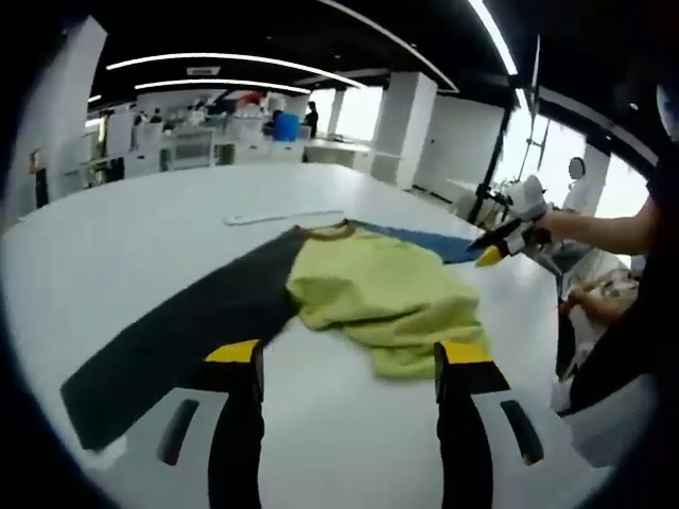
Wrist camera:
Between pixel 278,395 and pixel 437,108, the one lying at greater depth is pixel 437,108.
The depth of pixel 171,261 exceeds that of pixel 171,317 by 77 mm.
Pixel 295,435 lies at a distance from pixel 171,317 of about 176 mm.
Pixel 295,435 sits 124 mm from the camera.
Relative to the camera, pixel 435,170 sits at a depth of 4600 mm.
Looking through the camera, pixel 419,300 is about 219 mm away.
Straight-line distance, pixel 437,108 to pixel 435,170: 1525 mm.
